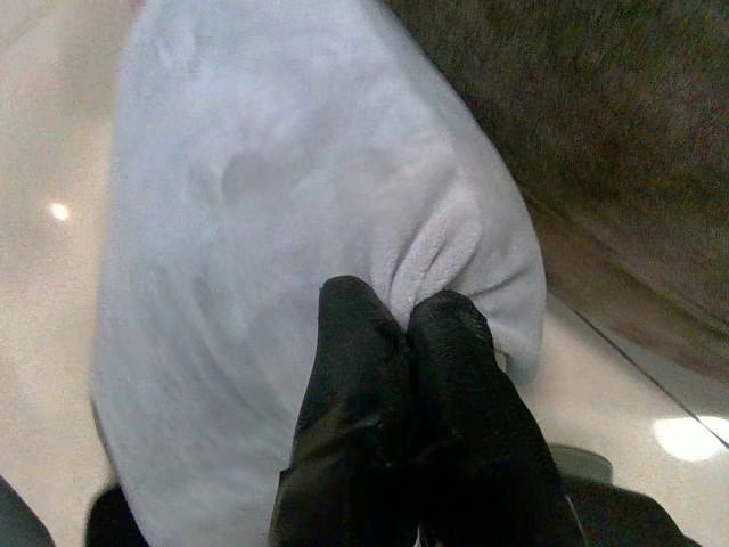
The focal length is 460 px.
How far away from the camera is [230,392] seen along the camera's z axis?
0.502ft

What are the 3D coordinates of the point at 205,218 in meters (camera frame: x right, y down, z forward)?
(-0.051, -0.016, 0.149)

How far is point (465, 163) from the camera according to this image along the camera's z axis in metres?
0.109

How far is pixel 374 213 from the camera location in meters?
0.107

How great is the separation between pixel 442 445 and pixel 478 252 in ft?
0.162

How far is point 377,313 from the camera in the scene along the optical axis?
8.6 centimetres

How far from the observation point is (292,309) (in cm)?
12.5

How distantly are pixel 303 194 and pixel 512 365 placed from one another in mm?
67

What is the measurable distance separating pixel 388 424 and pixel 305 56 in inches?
4.70

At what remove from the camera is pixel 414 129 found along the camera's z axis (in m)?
0.116

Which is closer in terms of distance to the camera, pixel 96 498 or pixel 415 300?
pixel 415 300

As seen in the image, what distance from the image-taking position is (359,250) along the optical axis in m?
0.106

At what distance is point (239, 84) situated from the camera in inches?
5.88

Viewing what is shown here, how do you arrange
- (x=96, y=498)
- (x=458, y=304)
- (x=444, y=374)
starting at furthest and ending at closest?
(x=96, y=498) > (x=458, y=304) > (x=444, y=374)

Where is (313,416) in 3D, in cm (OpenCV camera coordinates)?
(-0.7, 2.0, 6.3)

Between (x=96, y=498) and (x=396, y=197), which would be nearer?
(x=396, y=197)

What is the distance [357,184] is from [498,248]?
37mm

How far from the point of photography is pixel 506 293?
0.103 m

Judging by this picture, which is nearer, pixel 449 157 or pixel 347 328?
pixel 347 328

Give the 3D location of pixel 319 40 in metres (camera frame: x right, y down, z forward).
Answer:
(-0.014, -0.070, 0.142)

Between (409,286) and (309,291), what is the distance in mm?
33

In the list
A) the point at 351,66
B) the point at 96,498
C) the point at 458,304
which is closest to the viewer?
the point at 458,304

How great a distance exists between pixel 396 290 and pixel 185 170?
0.337 ft
